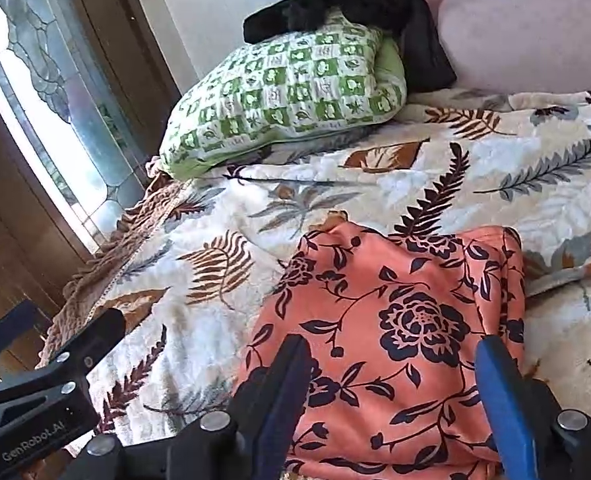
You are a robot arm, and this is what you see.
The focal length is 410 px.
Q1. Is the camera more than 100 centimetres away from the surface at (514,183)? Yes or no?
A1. no

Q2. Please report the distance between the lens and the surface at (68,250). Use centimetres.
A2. 103 centimetres

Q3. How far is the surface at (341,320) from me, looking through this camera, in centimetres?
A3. 35 centimetres

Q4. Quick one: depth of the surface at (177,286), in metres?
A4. 0.58 metres

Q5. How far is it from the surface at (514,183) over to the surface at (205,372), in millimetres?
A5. 448 millimetres

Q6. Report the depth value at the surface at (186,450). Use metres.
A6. 0.08 metres

